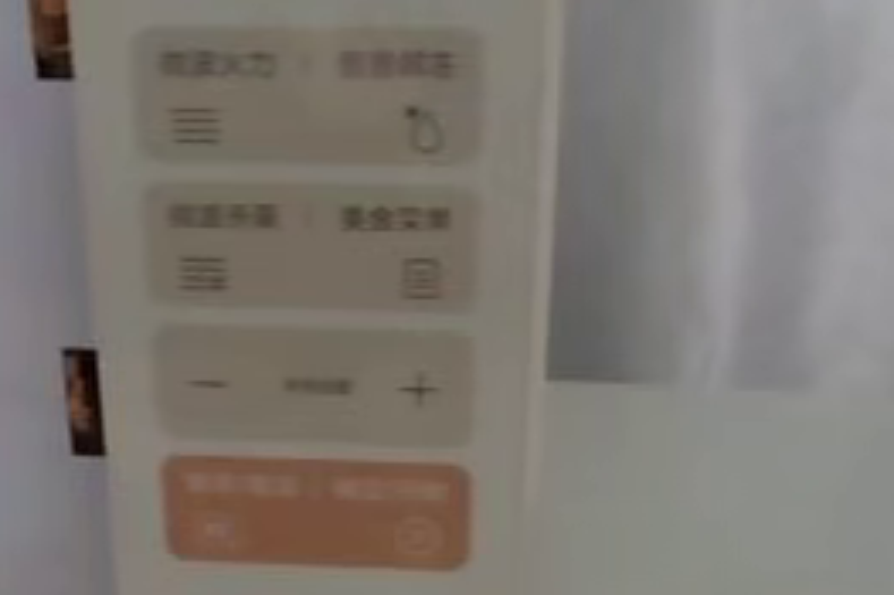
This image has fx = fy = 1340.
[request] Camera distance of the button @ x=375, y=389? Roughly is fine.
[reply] Depth: 10 in.
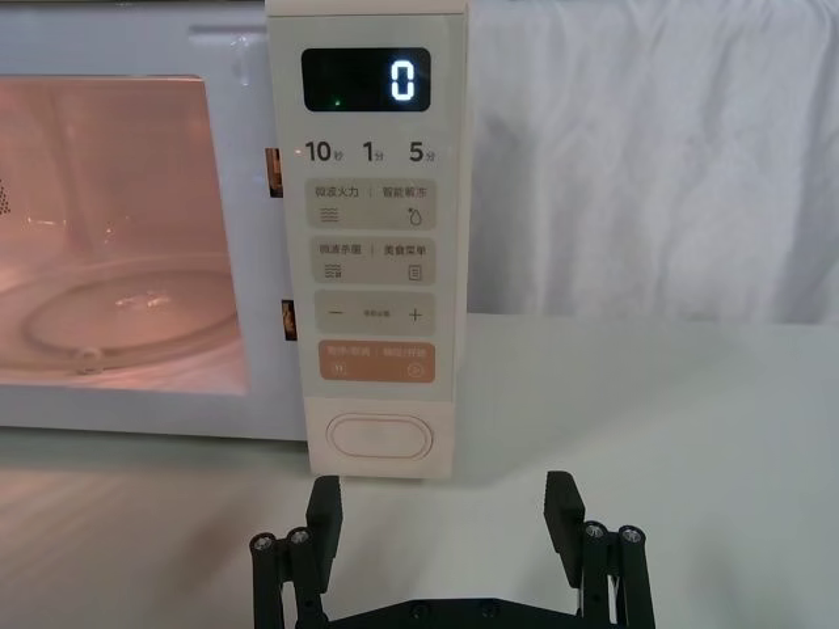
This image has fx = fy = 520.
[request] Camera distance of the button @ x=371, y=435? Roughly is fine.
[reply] Depth: 11 in.
